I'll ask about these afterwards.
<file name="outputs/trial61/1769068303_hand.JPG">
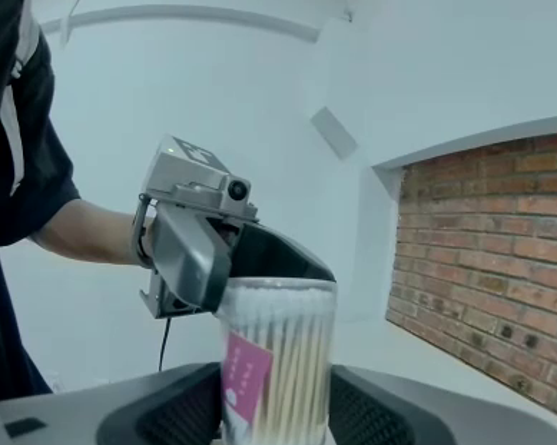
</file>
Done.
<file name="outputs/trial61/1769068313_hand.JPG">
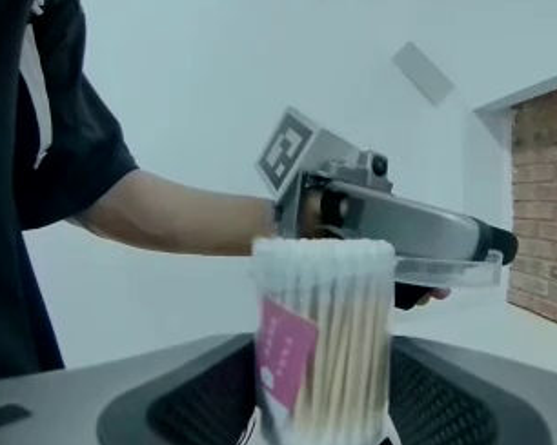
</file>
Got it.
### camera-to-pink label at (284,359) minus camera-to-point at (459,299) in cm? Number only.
-67.2

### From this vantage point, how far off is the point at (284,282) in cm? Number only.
7.9

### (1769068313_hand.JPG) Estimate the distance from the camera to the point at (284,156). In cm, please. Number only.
20.5

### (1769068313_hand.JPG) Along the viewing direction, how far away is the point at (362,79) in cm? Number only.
83.9

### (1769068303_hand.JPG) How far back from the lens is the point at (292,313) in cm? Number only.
6.9

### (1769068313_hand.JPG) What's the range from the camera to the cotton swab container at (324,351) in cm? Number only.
7.6

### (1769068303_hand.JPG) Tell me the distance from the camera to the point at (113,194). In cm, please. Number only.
76.8

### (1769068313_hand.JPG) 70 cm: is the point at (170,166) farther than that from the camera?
Yes.

